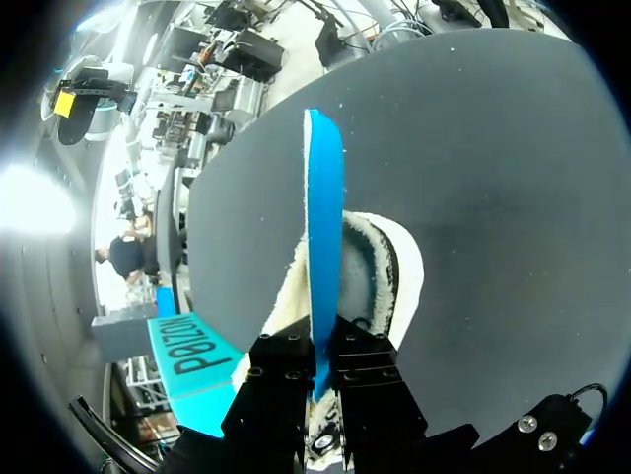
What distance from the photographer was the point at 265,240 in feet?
0.802

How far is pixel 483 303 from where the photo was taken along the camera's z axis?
0.326 feet

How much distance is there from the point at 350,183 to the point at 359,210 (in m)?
0.025

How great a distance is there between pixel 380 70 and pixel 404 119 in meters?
0.067

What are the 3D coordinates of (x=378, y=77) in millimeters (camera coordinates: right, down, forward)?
(52, -152, 142)

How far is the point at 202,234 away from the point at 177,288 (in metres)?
0.877

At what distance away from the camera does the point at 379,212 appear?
150 mm

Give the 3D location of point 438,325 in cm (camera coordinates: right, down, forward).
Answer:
(8.0, 5.6, 11.9)

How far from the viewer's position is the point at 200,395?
185mm

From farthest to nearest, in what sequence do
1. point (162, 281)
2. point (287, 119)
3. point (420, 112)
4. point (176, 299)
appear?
point (162, 281)
point (176, 299)
point (287, 119)
point (420, 112)

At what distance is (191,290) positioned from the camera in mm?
519

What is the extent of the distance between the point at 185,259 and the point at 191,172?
53.1cm

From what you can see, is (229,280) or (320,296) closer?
(320,296)

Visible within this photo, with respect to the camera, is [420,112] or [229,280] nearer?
[420,112]

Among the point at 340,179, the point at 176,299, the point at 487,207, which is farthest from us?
the point at 176,299

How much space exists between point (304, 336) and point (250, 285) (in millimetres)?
205

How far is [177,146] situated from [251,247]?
164.30 inches

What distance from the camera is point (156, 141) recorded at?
265.3cm

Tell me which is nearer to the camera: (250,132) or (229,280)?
(250,132)

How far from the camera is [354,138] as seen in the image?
16.2cm

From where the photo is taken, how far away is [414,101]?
0.407ft

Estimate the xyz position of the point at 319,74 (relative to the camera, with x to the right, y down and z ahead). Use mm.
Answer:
(-16, -1274, 1200)

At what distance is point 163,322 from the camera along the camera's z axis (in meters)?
0.404
